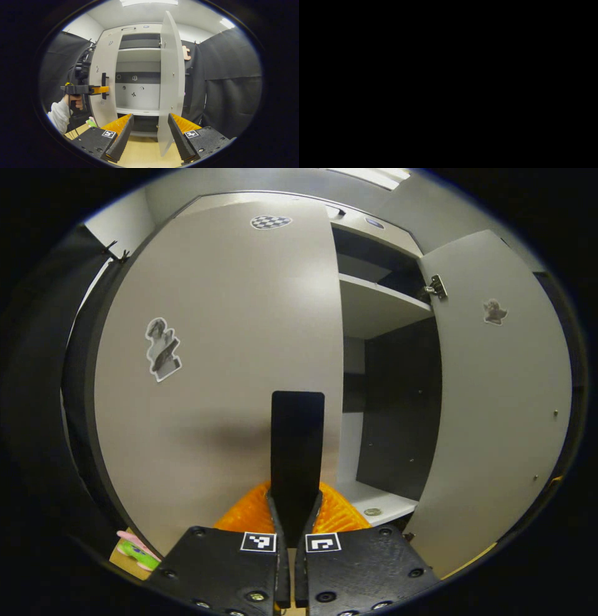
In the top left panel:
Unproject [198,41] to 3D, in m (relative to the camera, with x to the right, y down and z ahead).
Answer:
(0.863, -0.903, 0.890)

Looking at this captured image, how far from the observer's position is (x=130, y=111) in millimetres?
477

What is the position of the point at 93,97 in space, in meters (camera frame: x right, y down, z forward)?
(-0.385, 0.088, 0.398)

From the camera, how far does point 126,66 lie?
26.36 inches

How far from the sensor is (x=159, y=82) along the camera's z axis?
66.5 centimetres

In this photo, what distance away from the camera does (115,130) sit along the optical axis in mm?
82

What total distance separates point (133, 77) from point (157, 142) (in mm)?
683

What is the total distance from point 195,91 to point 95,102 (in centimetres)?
111.5

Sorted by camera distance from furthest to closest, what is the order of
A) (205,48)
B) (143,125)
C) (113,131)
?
(205,48) → (143,125) → (113,131)

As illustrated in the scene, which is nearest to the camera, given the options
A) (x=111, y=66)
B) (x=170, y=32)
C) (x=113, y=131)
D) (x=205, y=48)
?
(x=113, y=131)

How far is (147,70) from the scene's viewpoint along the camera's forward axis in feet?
2.17

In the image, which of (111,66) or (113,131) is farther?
(111,66)

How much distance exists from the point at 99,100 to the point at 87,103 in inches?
32.66

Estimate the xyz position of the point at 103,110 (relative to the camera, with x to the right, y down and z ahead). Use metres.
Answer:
(-0.294, 0.177, 0.389)

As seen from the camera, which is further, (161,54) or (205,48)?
(205,48)

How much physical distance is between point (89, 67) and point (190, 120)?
55.79 inches

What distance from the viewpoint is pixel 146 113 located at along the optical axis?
0.45 meters

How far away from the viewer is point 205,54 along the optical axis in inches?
31.90

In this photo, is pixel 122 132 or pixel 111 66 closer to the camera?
pixel 122 132

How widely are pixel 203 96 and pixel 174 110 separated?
1.04 m

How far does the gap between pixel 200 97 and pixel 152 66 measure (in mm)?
841

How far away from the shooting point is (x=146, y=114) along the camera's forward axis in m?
0.43

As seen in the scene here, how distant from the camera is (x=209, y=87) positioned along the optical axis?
0.80 meters
